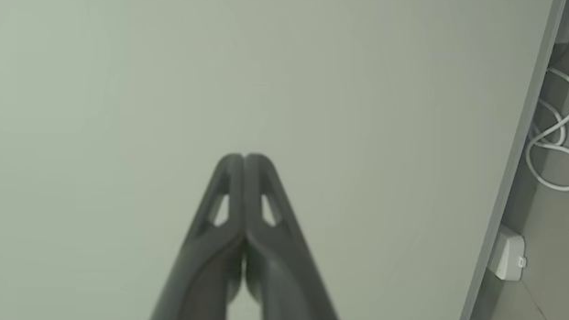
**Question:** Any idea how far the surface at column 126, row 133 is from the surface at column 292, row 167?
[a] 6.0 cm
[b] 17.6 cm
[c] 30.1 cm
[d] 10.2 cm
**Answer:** [c] 30.1 cm

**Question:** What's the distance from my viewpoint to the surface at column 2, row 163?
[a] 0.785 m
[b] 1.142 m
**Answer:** [a] 0.785 m

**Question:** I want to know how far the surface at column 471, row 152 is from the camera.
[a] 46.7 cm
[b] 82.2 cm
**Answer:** [b] 82.2 cm

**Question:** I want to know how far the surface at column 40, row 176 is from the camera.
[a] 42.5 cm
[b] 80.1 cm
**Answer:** [b] 80.1 cm

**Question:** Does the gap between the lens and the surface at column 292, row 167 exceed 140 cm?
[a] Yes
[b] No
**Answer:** [b] No

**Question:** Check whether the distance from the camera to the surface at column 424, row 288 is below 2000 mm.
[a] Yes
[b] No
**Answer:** [a] Yes

